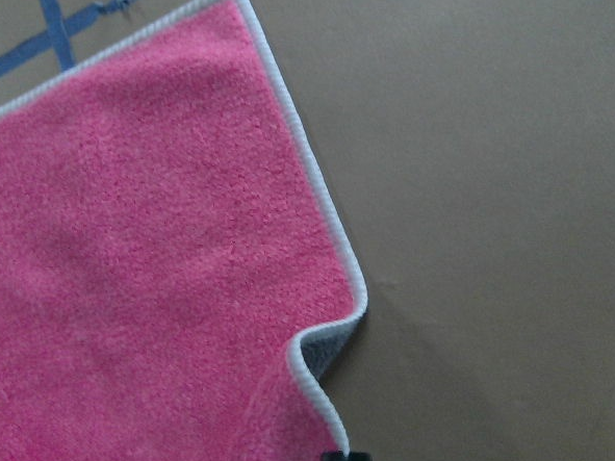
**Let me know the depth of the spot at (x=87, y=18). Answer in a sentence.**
The spot at (x=87, y=18) lies at roughly 0.230m from the camera.

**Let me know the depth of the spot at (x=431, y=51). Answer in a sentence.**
The spot at (x=431, y=51) lies at roughly 0.192m from the camera.

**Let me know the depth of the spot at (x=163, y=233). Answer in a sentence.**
The spot at (x=163, y=233) lies at roughly 0.212m from the camera.

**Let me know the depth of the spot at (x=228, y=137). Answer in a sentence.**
The spot at (x=228, y=137) lies at roughly 0.207m from the camera.

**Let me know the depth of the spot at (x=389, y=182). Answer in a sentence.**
The spot at (x=389, y=182) lies at roughly 0.193m from the camera.

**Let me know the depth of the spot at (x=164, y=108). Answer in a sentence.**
The spot at (x=164, y=108) lies at roughly 0.215m from the camera.

